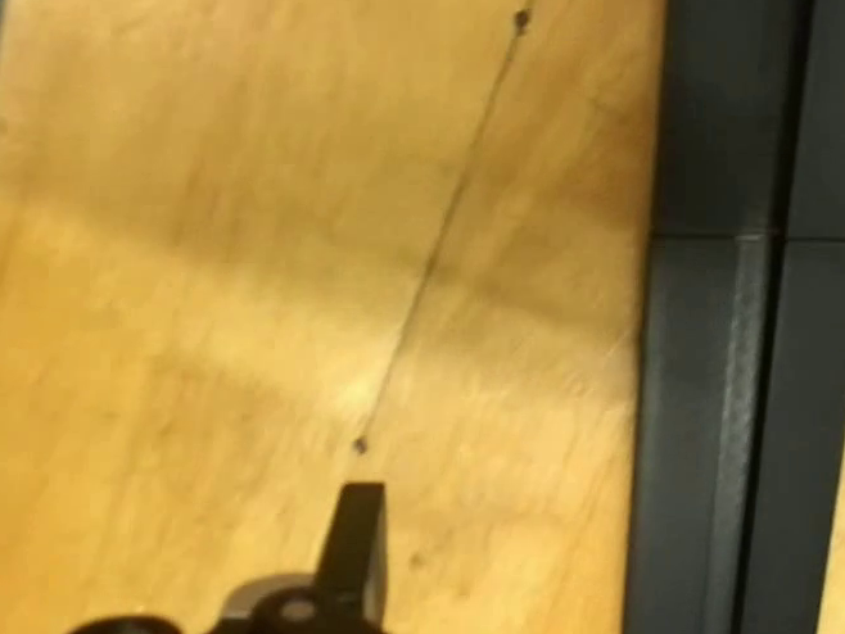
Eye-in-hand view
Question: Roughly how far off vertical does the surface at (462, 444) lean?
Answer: roughly 90°

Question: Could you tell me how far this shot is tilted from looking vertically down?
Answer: roughly 16°

